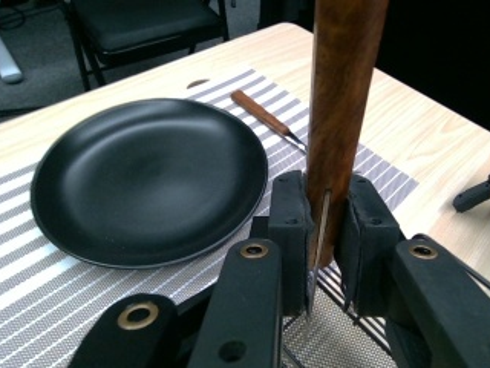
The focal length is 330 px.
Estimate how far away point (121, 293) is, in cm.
26.3
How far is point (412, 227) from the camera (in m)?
0.336
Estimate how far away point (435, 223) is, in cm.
34.3
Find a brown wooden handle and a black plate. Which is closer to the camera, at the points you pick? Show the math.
Brown wooden handle: at (241, 98), depth ≈ 42.3 cm
Black plate: at (150, 177), depth ≈ 33.2 cm
Comparison: 33.2 < 42.3
Answer: black plate
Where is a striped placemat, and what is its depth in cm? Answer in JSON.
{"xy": [40, 295], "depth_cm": 25.6}
